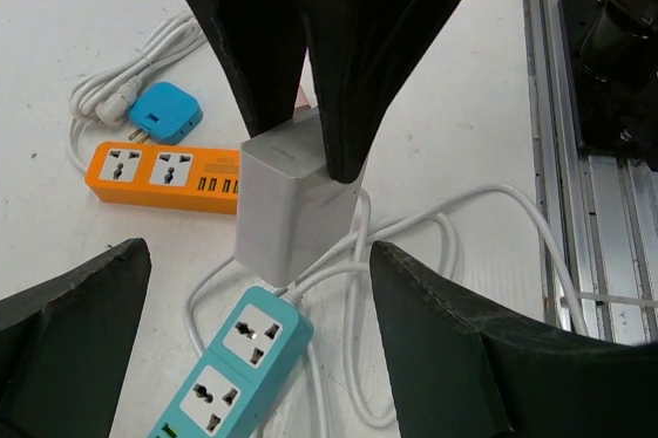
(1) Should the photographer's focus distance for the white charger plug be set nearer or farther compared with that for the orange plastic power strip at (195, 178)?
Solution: Nearer
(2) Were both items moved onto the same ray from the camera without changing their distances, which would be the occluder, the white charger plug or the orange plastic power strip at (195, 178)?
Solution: The white charger plug
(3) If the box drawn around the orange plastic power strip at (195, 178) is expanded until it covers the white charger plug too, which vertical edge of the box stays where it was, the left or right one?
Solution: Left
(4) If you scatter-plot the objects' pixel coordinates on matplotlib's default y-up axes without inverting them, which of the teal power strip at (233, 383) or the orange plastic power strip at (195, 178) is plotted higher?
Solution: The teal power strip
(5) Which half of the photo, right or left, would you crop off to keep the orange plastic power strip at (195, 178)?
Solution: Right
